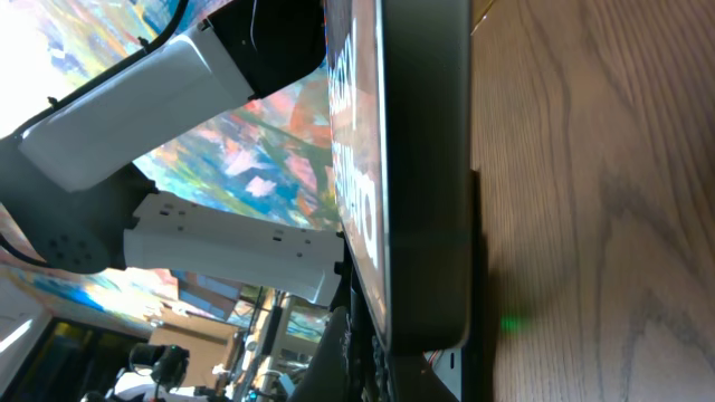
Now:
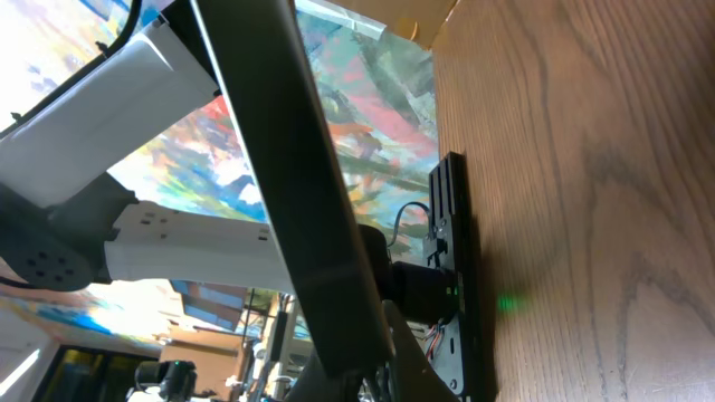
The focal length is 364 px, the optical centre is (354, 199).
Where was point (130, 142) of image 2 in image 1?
[163, 135]
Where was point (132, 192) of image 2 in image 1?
[153, 182]
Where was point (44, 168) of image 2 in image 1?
[77, 152]
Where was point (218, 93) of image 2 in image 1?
[252, 98]
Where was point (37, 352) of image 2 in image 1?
[29, 322]
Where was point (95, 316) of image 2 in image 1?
[90, 292]
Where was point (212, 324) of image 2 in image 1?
[205, 311]
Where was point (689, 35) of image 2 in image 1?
out of view
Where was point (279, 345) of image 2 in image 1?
[272, 339]
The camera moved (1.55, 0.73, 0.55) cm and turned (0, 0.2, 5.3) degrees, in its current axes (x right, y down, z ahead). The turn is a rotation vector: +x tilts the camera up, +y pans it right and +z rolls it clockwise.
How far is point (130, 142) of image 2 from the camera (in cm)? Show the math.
In image 1: (163, 135)
Lens distortion: small
With the camera's turn undone = (163, 135) rotated by (0, -0.2, -5.3) degrees = (156, 153)
Disparity in x = 156 - 130 = 26 px
Pixels from centre = 156 - 354 = -198 px
Depth = (focal length * move right - pixels from centre * move ahead) / disparity = (364 * 1.55 - (-198) * 0.55) / 26 = (564.2 - (-108.9)) / 26 = 673.1 / 26 = 25.9 cm
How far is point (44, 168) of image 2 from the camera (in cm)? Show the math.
In image 1: (77, 152)
Lens distortion: small
With the camera's turn undone = (77, 152) rotated by (0, -0.2, -5.3) degrees = (72, 178)
Disparity in x = 72 - 44 = 28 px
Pixels from centre = 72 - 354 = -282 px
Depth = (focal length * move right - pixels from centre * move ahead) / disparity = (364 * 1.55 - (-282) * 0.55) / 28 = (564.2 - (-155.1)) / 28 = 719.3 / 28 = 25.7 cm
